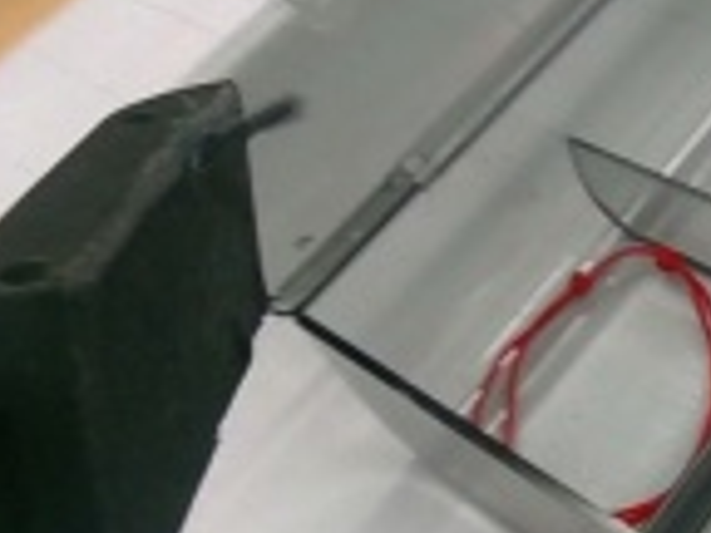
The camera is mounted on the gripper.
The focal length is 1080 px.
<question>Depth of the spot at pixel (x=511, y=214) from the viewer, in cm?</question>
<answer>21.1 centimeters.</answer>
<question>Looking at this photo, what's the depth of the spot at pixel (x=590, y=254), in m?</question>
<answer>0.209 meters.</answer>
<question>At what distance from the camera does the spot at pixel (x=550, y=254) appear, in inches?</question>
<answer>8.3 inches.</answer>
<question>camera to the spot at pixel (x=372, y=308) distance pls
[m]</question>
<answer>0.177 meters.</answer>
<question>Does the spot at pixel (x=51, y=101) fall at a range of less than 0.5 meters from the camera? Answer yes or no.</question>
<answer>Yes.</answer>
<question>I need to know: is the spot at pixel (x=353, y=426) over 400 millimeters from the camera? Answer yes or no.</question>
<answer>No.</answer>
